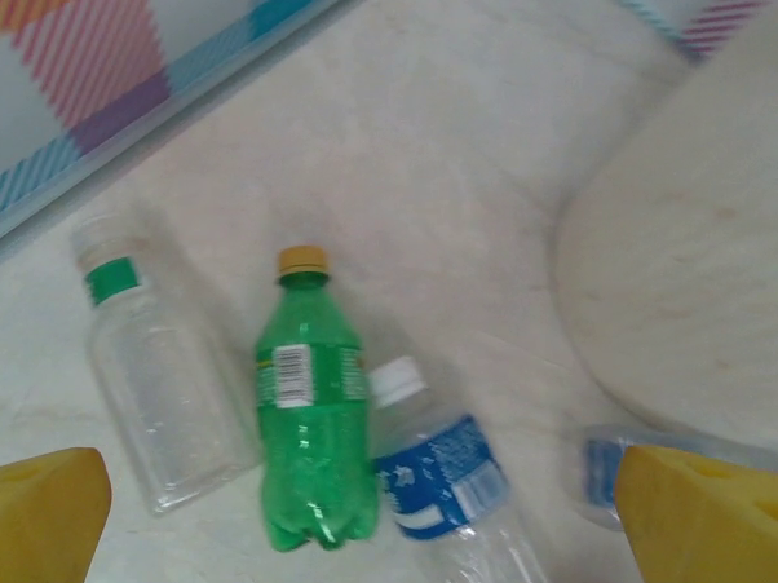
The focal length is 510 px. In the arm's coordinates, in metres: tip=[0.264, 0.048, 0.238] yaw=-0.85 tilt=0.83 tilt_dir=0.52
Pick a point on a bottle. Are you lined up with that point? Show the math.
Bottle: pixel (319, 494)
Spot straight below the gripper: (289, 474)
Error right in the image ≈ 0.015 m
Error up in the image ≈ -0.010 m
Image right, in the arm's axes = (cos(yaw), sin(yaw)) = (cos(-0.85), sin(-0.85)) = (0.660, -0.751)
Image up, in the arm's axes = (-sin(yaw), cos(yaw)) = (0.751, 0.660)
Move = error right × image right + error up × image up = 0.015 × (0.660, -0.751) + (-0.010) × (0.751, 0.660) = (0.002, -0.018) m
New position = tip + move = (0.264, 0.048) + (0.002, -0.018) = (0.266, 0.030) m
Distance to move = √(0.002² + (-0.018)²) = 0.018 m
Lined up (within 0.02 m)? 0.018 < 0.02, so yes
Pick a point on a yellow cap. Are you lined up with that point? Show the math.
Yellow cap: pixel (303, 259)
Spot straight below the gripper: (289, 474)
Error right in the image ≈ 0.005 m
Error up in the image ≈ 0.116 m
Image right, in the arm's axes = (cos(yaw), sin(yaw)) = (cos(-0.85), sin(-0.85)) = (0.660, -0.751)
Image up, in the arm's axes = (-sin(yaw), cos(yaw)) = (0.751, 0.660)
Move = error right × image right + error up × image up = 0.005 × (0.660, -0.751) + 0.116 × (0.751, 0.660) = (0.090, 0.073) m
New position = tip + move = (0.264, 0.048) + (0.090, 0.073) = (0.354, 0.121) m
Distance to move = √(0.090² + 0.073²) = 0.116 m
Lined up (within 0.02 m)? 0.116 ≥ 0.02, so no
